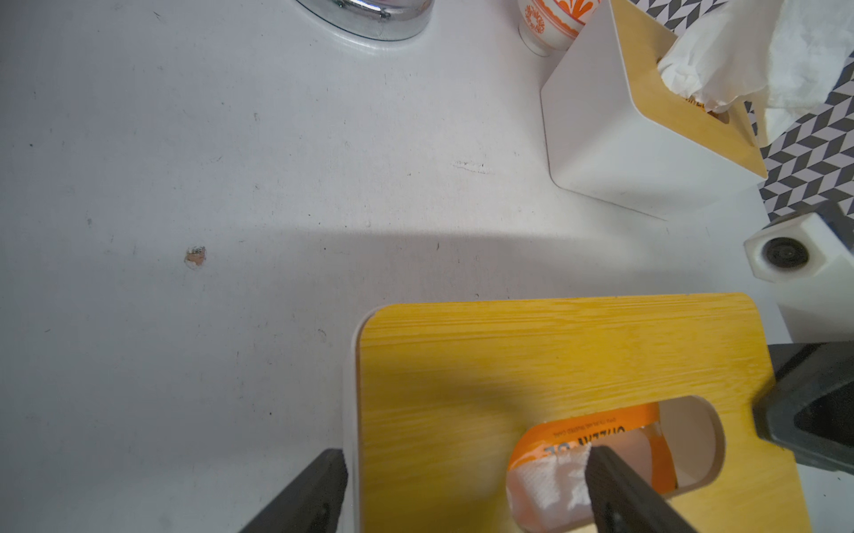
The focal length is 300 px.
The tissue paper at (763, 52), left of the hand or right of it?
Right
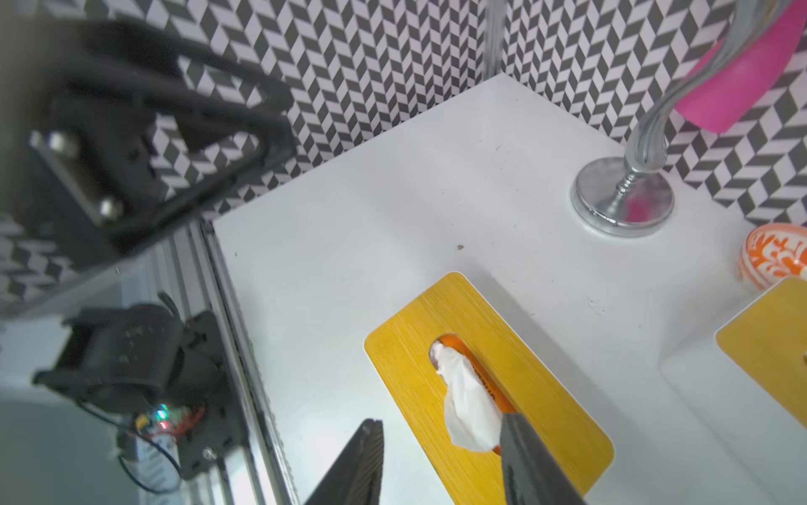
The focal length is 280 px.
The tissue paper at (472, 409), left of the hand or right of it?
Right
